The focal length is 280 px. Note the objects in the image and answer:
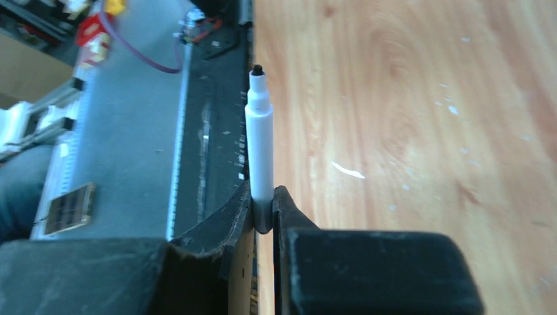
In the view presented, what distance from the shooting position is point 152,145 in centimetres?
46.9

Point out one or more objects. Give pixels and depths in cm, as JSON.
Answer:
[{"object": "white pen", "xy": [259, 140], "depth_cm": 9.5}]

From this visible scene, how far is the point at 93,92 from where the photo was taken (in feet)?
2.163

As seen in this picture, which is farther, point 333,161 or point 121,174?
point 121,174

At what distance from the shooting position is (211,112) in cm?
41.3

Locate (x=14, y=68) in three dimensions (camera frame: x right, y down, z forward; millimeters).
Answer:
(-2554, -854, 2728)

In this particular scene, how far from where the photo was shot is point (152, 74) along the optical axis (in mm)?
537

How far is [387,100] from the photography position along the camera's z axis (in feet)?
0.918

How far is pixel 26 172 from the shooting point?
0.724m

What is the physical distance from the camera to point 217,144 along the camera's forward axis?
0.389 meters

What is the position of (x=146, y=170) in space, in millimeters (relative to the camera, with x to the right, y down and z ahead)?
(-209, 23, 456)

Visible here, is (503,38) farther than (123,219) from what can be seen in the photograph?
No

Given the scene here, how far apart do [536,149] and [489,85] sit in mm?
63

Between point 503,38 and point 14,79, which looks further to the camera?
point 14,79

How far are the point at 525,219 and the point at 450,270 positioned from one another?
0.768 ft

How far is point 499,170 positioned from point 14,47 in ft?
12.818

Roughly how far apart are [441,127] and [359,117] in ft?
0.249

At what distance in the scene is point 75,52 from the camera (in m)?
3.324
